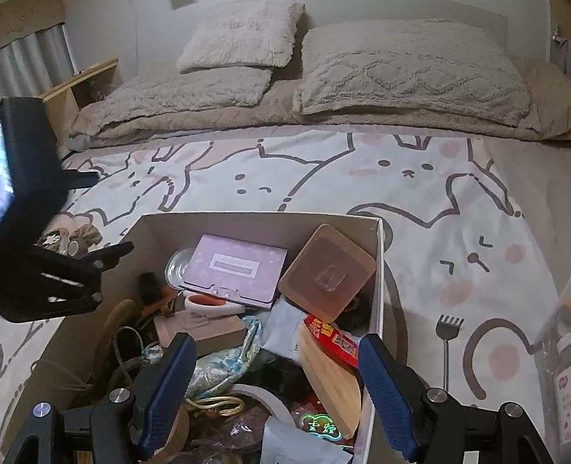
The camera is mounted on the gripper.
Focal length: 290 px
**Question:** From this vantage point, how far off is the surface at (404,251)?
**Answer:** That's 34.9 centimetres.

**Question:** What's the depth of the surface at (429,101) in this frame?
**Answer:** 61.6 centimetres.

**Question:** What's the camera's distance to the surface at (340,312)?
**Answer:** About 25.3 centimetres from the camera.

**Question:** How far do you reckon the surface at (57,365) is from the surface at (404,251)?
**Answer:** Estimated: 40.6 centimetres.

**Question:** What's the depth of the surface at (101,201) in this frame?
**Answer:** The surface at (101,201) sits about 61.0 centimetres away.

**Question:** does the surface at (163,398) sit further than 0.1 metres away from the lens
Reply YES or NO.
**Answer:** NO.

